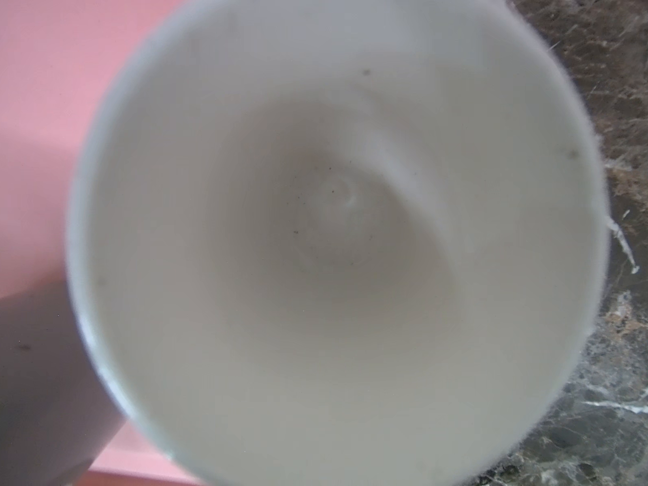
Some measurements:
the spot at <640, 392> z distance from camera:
16.5 centimetres
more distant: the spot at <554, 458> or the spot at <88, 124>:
the spot at <554, 458>
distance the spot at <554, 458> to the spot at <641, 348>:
8.9 centimetres
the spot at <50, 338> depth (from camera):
11.2 centimetres
